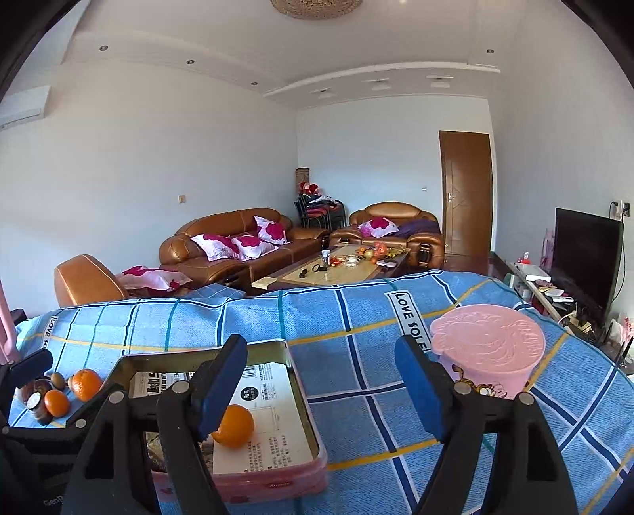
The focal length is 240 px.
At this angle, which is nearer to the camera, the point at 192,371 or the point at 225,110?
the point at 192,371

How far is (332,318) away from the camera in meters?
0.289

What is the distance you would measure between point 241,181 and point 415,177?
2.730 metres

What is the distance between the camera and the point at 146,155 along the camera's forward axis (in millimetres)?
1824

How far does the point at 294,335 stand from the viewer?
10.97 inches

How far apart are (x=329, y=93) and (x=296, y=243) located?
8.892 ft

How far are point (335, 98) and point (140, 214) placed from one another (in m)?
3.605

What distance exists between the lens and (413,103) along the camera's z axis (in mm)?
3180

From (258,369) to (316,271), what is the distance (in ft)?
4.660

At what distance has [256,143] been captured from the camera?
327.7 cm

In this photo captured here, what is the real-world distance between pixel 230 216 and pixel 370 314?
282.5cm

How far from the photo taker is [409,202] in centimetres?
372.7

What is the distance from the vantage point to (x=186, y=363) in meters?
0.227

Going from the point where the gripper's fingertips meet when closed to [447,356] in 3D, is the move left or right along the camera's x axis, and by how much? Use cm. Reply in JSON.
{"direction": "right", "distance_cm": 9.1}

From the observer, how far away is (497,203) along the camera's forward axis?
3126 mm

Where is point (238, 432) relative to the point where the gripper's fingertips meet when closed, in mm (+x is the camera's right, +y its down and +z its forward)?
(-63, 85, 21)

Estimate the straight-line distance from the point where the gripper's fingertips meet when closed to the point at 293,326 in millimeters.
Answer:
161

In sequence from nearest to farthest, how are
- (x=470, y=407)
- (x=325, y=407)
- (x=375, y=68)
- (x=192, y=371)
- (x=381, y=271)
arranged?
(x=470, y=407) → (x=325, y=407) → (x=192, y=371) → (x=381, y=271) → (x=375, y=68)

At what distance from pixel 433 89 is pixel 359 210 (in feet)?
8.279

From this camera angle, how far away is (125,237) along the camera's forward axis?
1.773m

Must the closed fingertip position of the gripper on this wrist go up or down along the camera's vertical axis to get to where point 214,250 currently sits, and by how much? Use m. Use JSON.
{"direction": "up", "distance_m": 0.246}

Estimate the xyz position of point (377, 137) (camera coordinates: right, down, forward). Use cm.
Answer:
(99.5, -231.6, 362.7)

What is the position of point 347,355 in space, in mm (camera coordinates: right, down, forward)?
(31, 92, 261)

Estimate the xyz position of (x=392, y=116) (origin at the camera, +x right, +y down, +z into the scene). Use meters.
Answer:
(1.239, -2.674, 3.412)

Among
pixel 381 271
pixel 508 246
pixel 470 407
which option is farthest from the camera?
pixel 508 246

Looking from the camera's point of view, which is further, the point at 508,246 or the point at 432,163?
the point at 432,163
